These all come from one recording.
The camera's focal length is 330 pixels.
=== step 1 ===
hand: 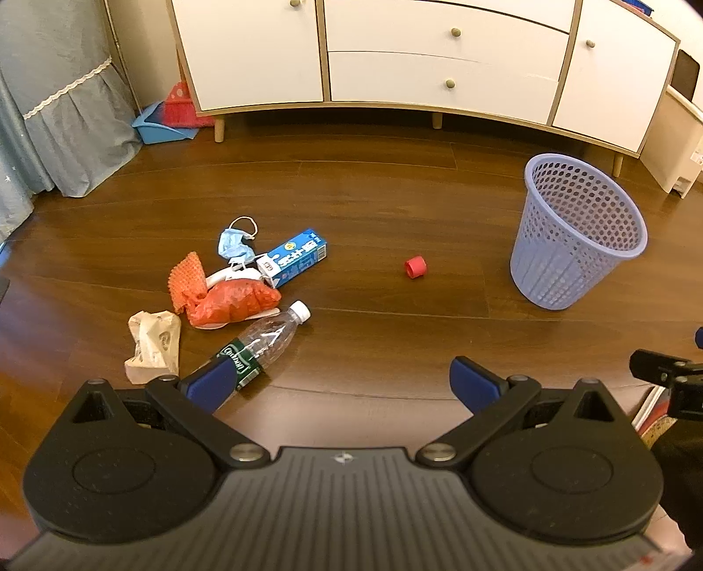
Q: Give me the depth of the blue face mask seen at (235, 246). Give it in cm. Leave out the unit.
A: 59.5
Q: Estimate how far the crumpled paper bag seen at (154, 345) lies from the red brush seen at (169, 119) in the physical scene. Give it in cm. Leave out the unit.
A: 93.6
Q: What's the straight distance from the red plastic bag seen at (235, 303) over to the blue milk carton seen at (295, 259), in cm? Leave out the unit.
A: 13.0
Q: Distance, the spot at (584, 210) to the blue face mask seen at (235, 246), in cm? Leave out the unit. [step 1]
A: 67.4
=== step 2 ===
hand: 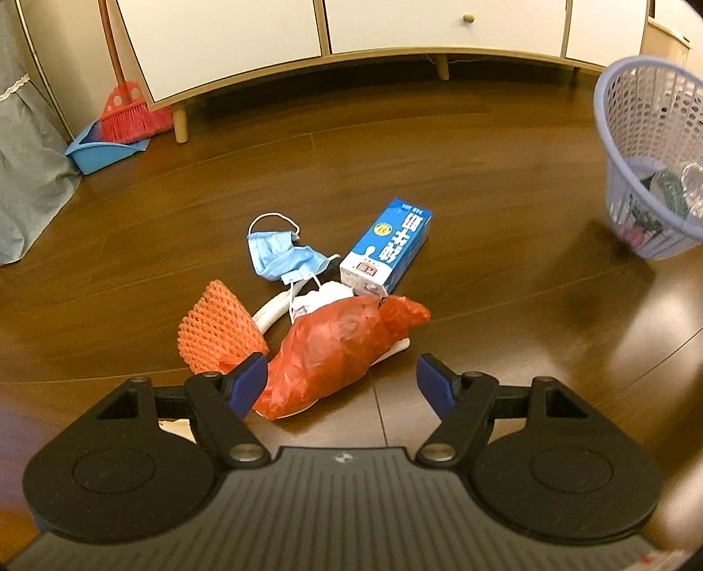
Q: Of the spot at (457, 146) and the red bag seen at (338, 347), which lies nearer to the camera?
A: red bag seen at (338, 347)
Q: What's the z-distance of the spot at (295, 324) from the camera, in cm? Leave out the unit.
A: 27.0
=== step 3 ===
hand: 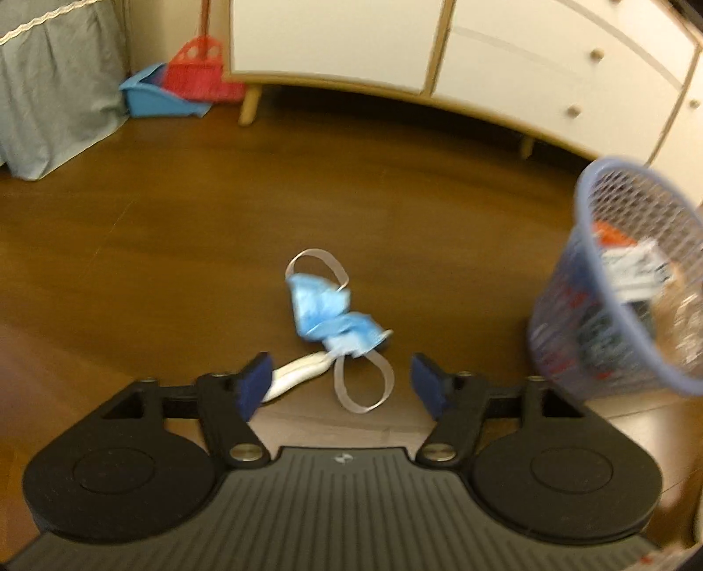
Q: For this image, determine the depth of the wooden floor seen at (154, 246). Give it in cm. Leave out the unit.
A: 39.1
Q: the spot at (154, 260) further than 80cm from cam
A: no
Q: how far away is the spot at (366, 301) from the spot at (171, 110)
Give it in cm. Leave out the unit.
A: 67.1
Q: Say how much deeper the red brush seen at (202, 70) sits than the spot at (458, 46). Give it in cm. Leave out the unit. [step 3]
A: 20.3
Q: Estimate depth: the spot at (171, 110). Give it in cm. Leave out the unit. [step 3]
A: 63.5
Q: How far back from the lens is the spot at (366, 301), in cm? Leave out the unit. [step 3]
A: 37.4
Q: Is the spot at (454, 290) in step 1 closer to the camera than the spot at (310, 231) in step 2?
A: no
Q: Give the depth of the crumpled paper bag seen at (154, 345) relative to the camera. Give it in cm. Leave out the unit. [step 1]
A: 44.4
